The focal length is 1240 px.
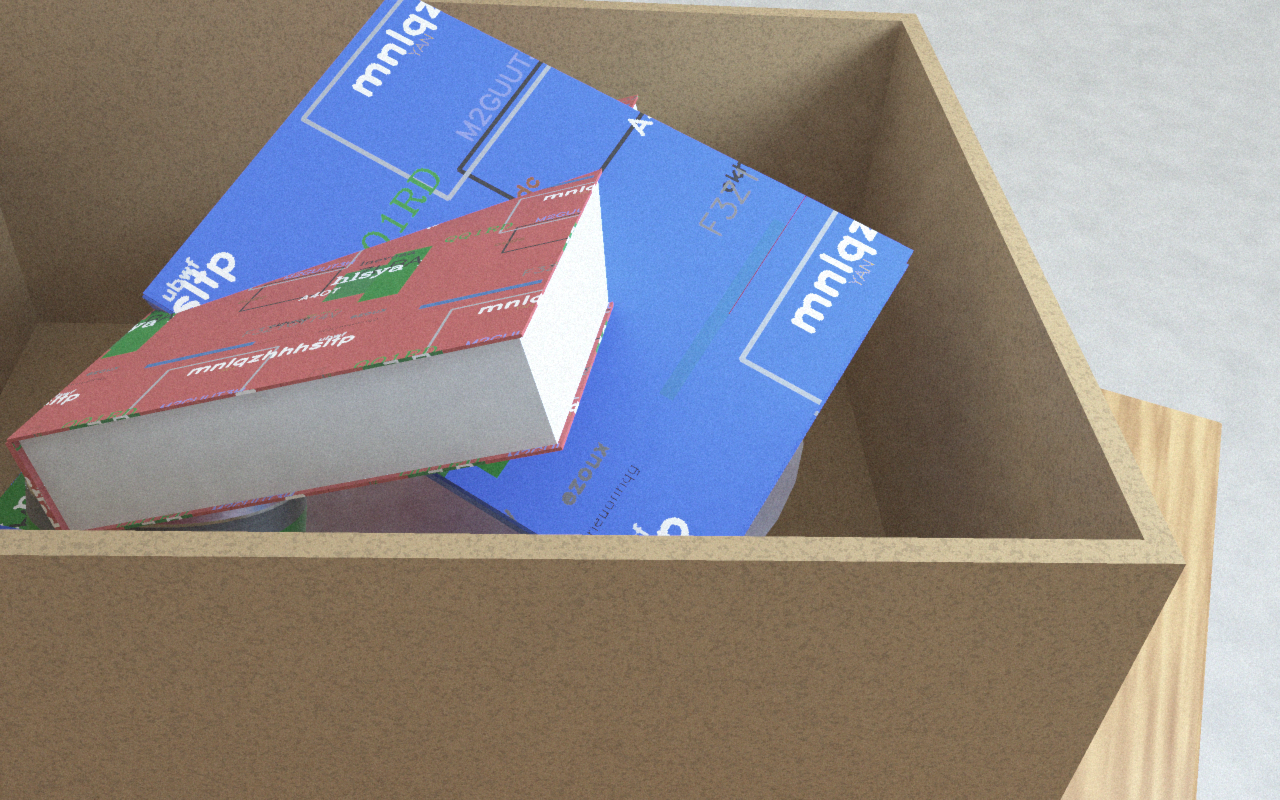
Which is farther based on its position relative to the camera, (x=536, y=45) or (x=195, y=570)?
(x=536, y=45)

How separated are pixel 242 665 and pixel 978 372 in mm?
247

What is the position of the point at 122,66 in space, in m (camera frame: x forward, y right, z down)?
(0.505, -0.212, -0.136)

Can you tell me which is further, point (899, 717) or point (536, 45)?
point (536, 45)

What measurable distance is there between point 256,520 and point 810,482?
0.251m

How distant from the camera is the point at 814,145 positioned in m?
0.544

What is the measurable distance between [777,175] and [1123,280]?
4.734ft

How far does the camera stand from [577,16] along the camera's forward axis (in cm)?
50.0

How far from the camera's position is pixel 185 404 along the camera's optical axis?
317 millimetres

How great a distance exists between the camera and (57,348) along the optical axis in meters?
0.575

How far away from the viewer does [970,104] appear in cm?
222.7

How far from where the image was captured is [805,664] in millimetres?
308

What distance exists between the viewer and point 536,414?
308 millimetres

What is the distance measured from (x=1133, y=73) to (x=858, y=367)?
2.076 m

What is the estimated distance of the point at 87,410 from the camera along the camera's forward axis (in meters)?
0.333

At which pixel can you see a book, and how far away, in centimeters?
(681,257), 39.1 centimeters

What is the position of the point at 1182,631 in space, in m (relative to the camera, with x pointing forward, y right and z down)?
(0.493, 0.217, 0.092)

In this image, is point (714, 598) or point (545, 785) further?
point (545, 785)
